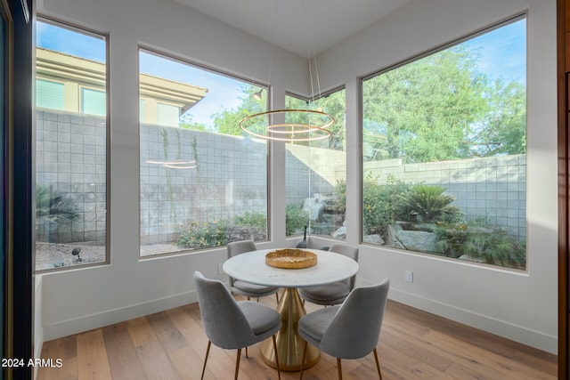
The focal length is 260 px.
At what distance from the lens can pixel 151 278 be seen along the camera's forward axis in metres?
2.85

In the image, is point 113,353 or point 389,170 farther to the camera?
point 389,170

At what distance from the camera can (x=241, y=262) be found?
2.20 metres

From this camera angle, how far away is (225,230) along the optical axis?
139 inches

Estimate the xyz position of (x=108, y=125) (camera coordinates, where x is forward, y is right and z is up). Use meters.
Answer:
(2.67, -1.78, 0.65)

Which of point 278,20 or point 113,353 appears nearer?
point 113,353

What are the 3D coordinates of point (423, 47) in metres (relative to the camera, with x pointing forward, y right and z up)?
(2.97, 1.56, 1.60)

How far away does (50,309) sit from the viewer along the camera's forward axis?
2.32m

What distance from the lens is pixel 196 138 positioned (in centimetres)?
329

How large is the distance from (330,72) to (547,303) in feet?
11.8

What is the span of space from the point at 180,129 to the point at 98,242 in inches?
58.6

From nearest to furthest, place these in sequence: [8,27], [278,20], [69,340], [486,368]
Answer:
1. [8,27]
2. [486,368]
3. [69,340]
4. [278,20]

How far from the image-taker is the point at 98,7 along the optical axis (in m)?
2.57

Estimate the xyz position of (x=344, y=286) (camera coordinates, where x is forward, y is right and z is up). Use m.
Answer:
(2.40, 0.54, -0.87)

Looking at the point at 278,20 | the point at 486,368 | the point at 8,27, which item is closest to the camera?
the point at 8,27

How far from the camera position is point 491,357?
2.09m

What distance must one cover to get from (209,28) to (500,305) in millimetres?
4312

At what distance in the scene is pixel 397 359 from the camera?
6.82 ft

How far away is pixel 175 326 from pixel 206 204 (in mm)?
1396

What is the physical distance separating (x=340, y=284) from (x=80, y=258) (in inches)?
98.2

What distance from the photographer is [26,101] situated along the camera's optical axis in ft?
4.08

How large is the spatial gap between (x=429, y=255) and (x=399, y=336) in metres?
0.98

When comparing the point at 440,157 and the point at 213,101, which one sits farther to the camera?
the point at 213,101
